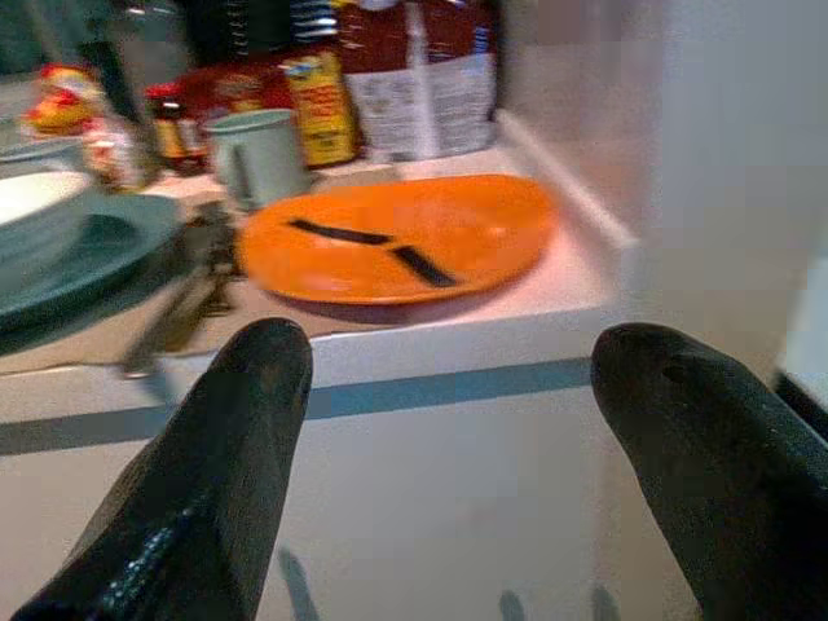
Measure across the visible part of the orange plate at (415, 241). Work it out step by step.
Real size ≈ 21.2 cm
Opposite edges: (240, 259), (552, 227)
Size in the image = √((552 − 240)² + (259 − 227)²) = 314 px
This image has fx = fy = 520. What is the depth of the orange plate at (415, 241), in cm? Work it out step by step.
Depth = focal length × real size ÷ size in the image = 520 × 21.2 ÷ 314 = 35.1 cm
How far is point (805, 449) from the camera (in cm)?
6.1
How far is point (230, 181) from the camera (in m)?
0.482
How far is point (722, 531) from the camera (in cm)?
6.7
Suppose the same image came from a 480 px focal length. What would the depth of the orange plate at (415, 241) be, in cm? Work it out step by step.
Depth = focal length × real size ÷ size in the image = 480 × 21.2 ÷ 314 = 32.4 cm
